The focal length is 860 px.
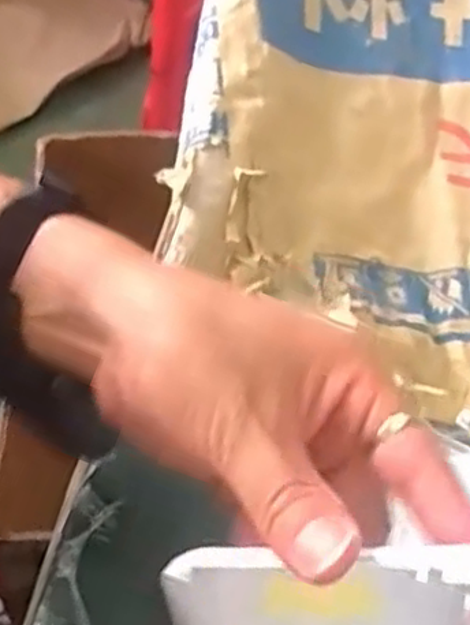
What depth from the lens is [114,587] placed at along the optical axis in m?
0.418

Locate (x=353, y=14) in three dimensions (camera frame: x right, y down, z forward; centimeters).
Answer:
(7.7, -19.5, 54.5)

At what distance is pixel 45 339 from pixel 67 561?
6.05 inches

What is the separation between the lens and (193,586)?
251 millimetres

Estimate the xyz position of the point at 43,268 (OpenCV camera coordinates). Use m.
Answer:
(-0.067, -0.016, 0.304)

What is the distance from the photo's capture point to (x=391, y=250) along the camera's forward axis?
0.489m

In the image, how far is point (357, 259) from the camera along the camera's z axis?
0.477 metres

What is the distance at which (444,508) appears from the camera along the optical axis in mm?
248

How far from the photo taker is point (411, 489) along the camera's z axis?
25.2 cm

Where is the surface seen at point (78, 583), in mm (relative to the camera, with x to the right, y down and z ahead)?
(-73, 127, 418)

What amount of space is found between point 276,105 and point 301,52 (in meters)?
0.059

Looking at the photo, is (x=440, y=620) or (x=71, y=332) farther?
(x=71, y=332)

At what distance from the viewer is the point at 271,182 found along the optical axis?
471 mm

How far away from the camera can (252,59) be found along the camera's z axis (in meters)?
0.485

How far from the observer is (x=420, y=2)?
1.819 feet

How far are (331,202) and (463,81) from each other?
0.134 meters

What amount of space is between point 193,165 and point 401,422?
0.228m

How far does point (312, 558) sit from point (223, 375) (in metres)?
0.061

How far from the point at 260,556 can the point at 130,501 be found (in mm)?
205
